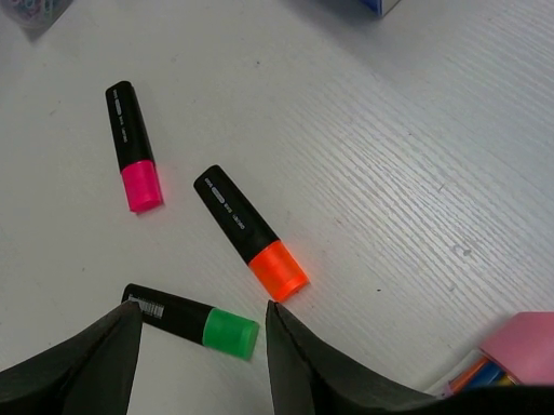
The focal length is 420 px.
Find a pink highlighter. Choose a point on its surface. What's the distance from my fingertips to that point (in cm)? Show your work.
Where the fingertips would meet: pixel (202, 312), depth ≈ 14.9 cm
Pink highlighter: pixel (132, 146), depth ≈ 31.6 cm
Forward = object depth - fingertip depth = 31.6 - 14.9 = 16.7 cm
Right of the fingertips ≈ -6.0 cm
Down from the fingertips ≈ -10.6 cm
Distance = √(forward² + right² + down²) = √(16.7² + (-6.0)² + (-10.6)²) = 20.7 cm
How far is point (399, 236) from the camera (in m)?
0.256
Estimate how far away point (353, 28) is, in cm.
27.6
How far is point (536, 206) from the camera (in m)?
0.231
